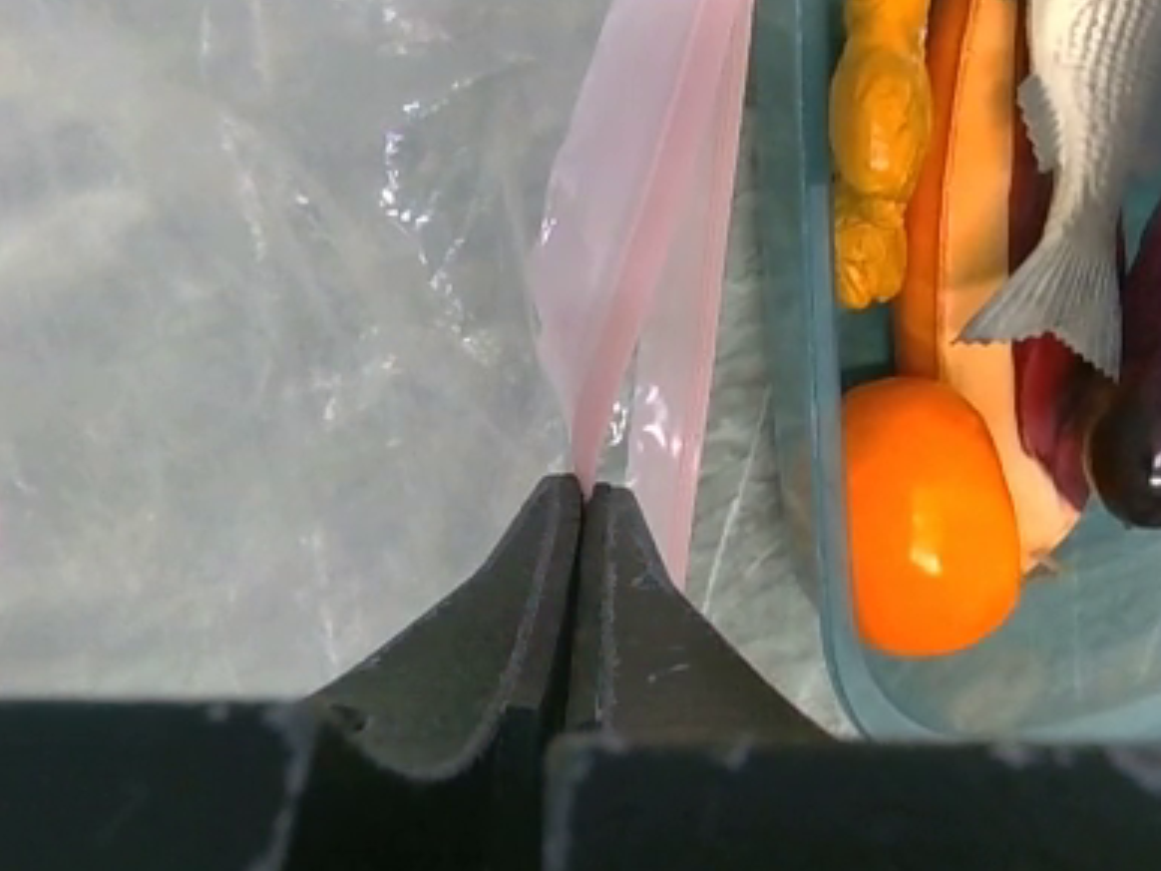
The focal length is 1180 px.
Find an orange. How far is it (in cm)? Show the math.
Position in the image: (932, 513)
Opposite edges: (922, 382), (943, 650)
Span in pixels = sqrt((943 - 922)^2 + (650 - 382)^2) = 269 px
True span ≈ 8.0 cm
Depth = focal length * true span / span in pixels = 1180 * 8.0 / 269 = 35.1 cm
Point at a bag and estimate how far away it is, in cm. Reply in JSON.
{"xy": [207, 196], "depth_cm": 30.8}
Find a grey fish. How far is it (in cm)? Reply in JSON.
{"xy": [1126, 25], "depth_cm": 33.1}
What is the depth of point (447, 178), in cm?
33.2
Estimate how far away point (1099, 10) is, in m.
0.328
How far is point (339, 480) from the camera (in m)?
0.336
